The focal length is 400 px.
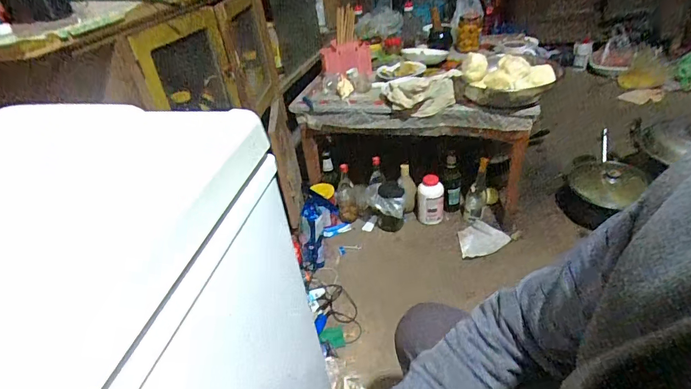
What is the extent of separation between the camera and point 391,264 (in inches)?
53.00

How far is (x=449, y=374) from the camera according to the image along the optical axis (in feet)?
1.388

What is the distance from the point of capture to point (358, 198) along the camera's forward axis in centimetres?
159.2

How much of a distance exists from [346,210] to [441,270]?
1.382 ft

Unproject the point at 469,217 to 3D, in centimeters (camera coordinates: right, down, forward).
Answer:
(46.8, 8.6, 149.8)

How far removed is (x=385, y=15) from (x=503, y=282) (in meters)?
1.174

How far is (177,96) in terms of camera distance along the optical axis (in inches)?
39.20

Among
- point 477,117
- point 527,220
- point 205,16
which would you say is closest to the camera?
point 205,16

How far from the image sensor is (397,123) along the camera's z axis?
1.325 m

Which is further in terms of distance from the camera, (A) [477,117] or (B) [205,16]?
(A) [477,117]

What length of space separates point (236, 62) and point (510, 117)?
2.646 ft

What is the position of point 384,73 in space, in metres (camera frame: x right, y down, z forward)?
(0.146, -0.453, 1.496)

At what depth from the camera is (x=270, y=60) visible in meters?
1.288

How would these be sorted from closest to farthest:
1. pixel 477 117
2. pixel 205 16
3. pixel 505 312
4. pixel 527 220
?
pixel 505 312 < pixel 205 16 < pixel 477 117 < pixel 527 220

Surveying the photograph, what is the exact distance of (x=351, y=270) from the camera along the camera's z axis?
131.3cm

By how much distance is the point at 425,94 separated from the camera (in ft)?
4.036

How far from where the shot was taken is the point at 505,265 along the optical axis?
1366 mm

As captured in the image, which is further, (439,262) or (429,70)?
(429,70)

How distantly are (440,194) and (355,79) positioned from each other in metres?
0.519

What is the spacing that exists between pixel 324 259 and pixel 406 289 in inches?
12.00

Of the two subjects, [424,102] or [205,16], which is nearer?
[205,16]

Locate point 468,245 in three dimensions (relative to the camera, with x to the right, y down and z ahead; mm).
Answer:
(425, 178, 1379)

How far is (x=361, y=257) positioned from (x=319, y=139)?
17.38 inches
